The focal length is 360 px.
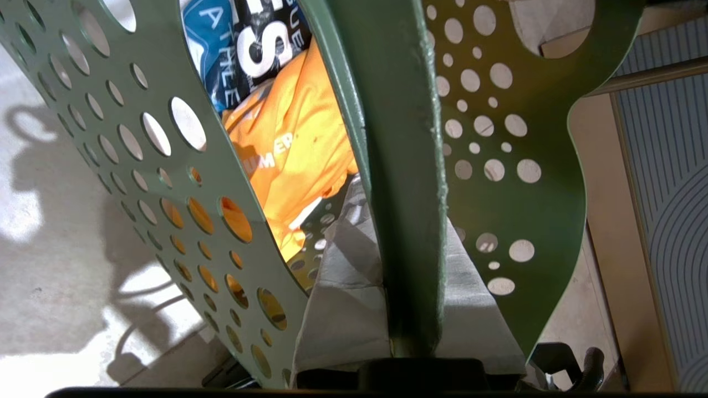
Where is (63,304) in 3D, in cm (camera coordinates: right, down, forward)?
(-29.7, 10.8, 36.3)

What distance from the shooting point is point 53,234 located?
36.3 cm

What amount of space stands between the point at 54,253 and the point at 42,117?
14.0 centimetres

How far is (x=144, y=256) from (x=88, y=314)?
0.076 metres

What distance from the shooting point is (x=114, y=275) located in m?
0.389

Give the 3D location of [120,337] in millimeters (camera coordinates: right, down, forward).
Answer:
(-255, 151, 387)

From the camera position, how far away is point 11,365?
1.109ft

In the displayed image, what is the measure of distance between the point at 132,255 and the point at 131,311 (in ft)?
0.203

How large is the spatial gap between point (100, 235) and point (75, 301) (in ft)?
0.232

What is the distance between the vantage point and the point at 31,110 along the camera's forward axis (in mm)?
362

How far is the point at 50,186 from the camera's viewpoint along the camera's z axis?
0.366 m

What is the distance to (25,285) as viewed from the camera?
0.348 m

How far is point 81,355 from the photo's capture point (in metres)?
0.367

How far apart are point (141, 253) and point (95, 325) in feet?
0.280

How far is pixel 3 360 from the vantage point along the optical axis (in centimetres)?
33.5

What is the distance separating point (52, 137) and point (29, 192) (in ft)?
0.195

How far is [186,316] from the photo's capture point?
0.424 m

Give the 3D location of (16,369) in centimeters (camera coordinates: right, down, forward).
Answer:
(-32.3, 16.3, 34.0)
